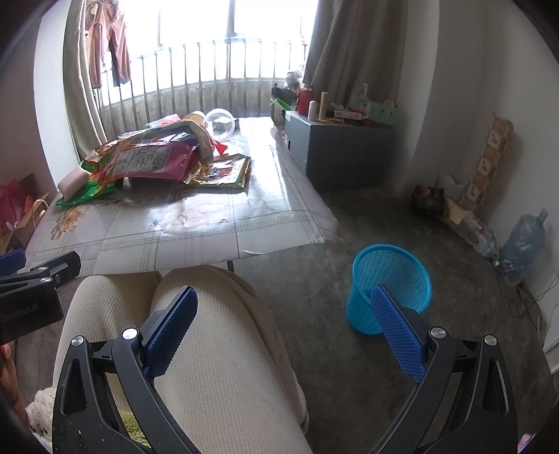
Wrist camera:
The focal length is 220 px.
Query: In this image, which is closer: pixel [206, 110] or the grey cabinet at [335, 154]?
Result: the grey cabinet at [335, 154]
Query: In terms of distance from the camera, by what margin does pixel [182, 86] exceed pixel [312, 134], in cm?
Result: ~64.6 centimetres
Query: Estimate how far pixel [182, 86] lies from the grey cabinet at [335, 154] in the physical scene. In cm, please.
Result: ~173.7 centimetres
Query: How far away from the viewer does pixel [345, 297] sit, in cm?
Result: ~70.6 centimetres
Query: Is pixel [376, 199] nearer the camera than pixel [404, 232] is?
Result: no
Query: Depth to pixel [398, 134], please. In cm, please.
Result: ~112.6 centimetres
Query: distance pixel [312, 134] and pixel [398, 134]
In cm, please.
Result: ~62.6 centimetres
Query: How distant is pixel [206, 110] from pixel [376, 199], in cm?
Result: ~184.8 centimetres
